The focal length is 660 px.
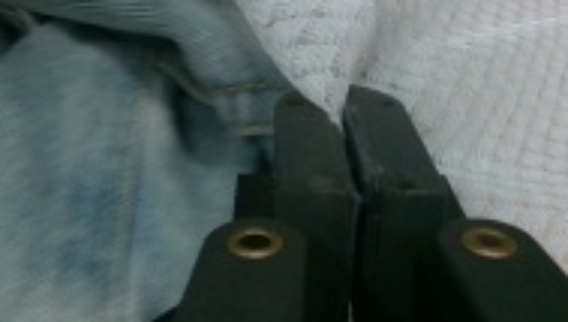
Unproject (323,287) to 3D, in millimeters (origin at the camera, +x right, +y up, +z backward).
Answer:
(5, -16, -84)

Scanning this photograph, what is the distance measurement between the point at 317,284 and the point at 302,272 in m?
0.016

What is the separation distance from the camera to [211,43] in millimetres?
151

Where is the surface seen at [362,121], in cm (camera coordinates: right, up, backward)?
(1.2, 0.6, -9.8)

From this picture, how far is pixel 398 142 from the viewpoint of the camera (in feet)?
0.300

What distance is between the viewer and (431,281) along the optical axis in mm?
75

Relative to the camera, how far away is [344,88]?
0.377 feet

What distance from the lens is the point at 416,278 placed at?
81mm

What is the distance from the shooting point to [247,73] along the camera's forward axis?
152 millimetres

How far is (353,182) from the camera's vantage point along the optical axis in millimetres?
84

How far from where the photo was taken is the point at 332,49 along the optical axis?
0.118 meters

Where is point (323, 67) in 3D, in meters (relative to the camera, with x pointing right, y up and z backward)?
(0.007, 0.017, -0.115)

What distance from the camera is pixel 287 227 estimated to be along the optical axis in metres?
0.075
